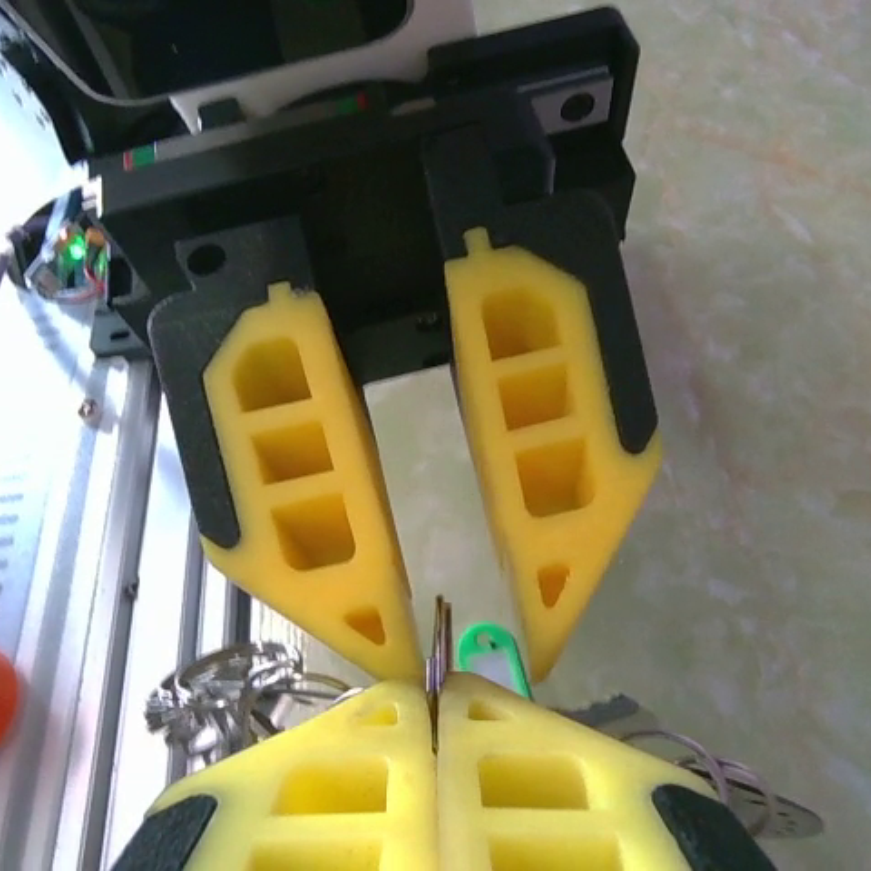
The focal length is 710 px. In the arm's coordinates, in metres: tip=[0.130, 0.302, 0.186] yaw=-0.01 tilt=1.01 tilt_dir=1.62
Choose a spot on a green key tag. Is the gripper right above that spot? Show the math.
Green key tag: pixel (485, 652)
Spot straight below the gripper: (487, 821)
Error right in the picture ≈ 0.003 m
Error up in the picture ≈ 0.056 m
Picture right, in the arm's axes = (cos(yaw), sin(yaw)) = (cos(-0.01), sin(-0.01)) = (1.000, -0.010)
Picture up, in the arm's axes = (-sin(yaw), cos(yaw)) = (0.010, 1.000)
Move = error right * picture right + error up * picture up = 0.003 * (1.000, -0.010) + 0.056 * (0.010, 1.000) = (0.004, 0.056) m
Goal = tip + move = (0.130, 0.302) + (0.004, 0.056) = (0.134, 0.358) m
Distance to move = sqrt(0.004^2 + 0.056^2) = 0.056 m
Lined up (within 0.02 m)? 0.056 >= 0.02, so no
